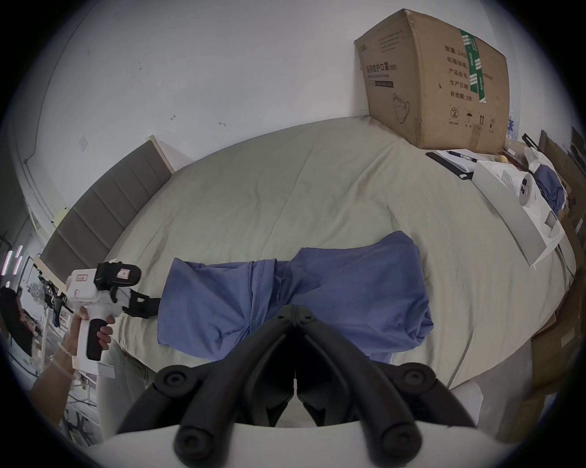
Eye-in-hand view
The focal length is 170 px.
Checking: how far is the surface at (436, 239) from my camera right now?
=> The range from the camera to the surface at (436, 239) is 22.3 centimeters.
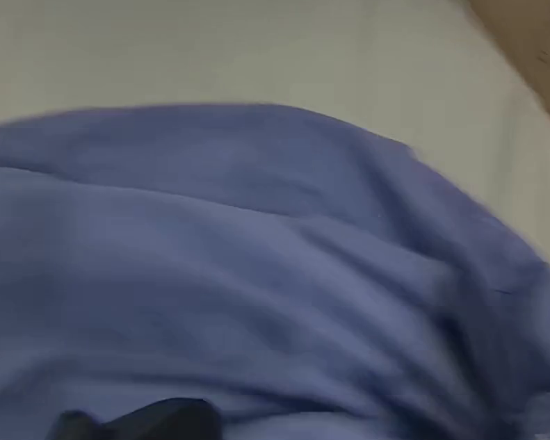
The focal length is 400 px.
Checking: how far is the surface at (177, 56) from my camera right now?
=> The range from the camera to the surface at (177, 56) is 34.6 centimeters.
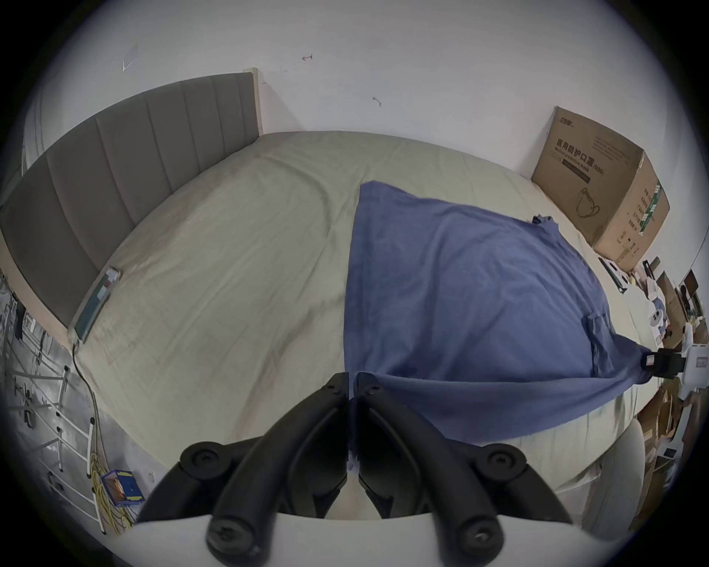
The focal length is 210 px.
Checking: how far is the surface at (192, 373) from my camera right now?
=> The range from the camera to the surface at (192, 373) is 16.3 centimeters.
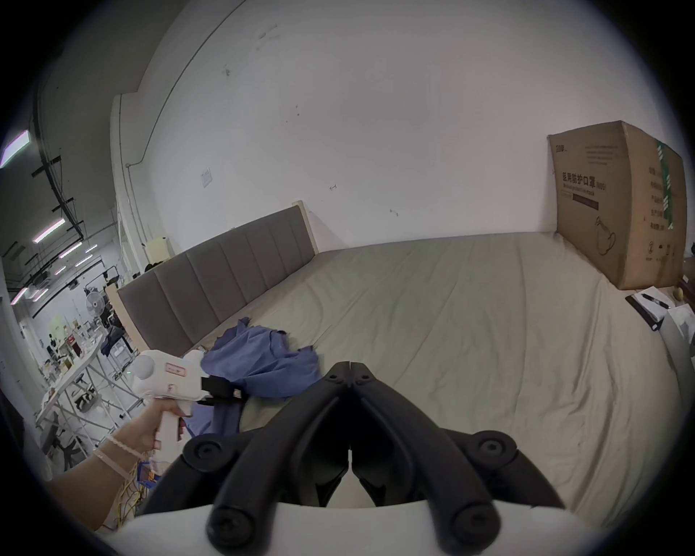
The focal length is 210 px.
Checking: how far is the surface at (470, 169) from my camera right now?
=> The range from the camera to the surface at (470, 169) is 80.0 centimeters.
